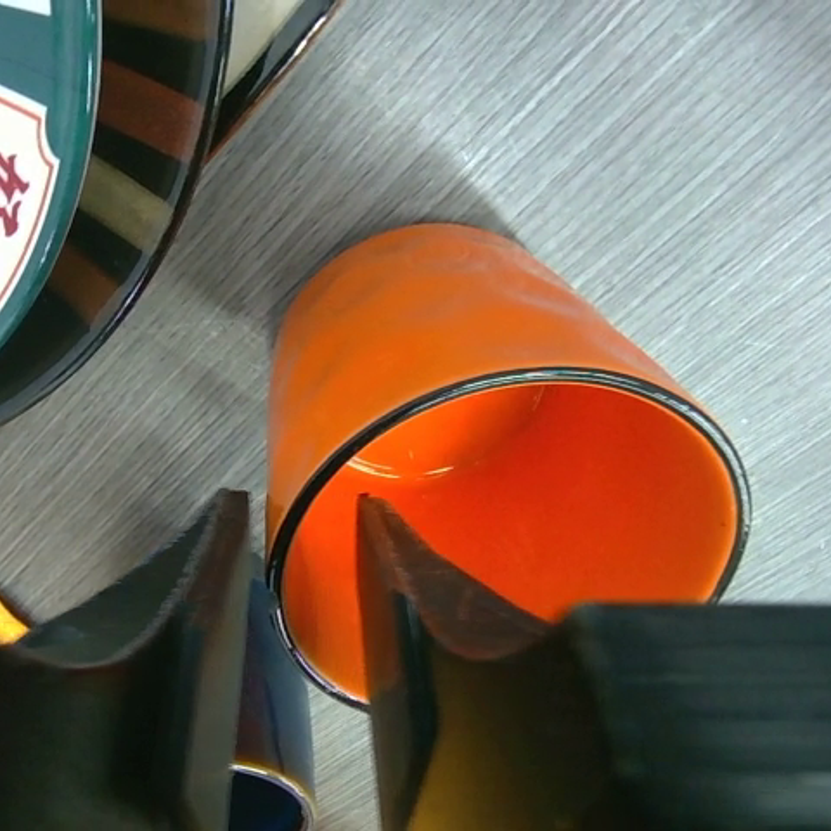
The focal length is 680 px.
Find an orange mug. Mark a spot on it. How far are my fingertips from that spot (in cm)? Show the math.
Where the fingertips would meet: pixel (301, 502), depth: about 14.9 cm
Orange mug: pixel (450, 385), depth: about 10.0 cm
Ahead = object depth - fingertip depth = 10.0 - 14.9 = -4.9 cm
Right of the fingertips: about 2.3 cm
Down from the fingertips: about -2.3 cm
Total distance = sqrt(ahead^2 + right^2 + down^2) = sqrt((-4.9)^2 + 2.3^2 + (-2.3)^2) = 5.9 cm
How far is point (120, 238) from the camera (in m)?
0.134
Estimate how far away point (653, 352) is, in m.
0.198
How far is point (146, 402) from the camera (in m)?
0.194
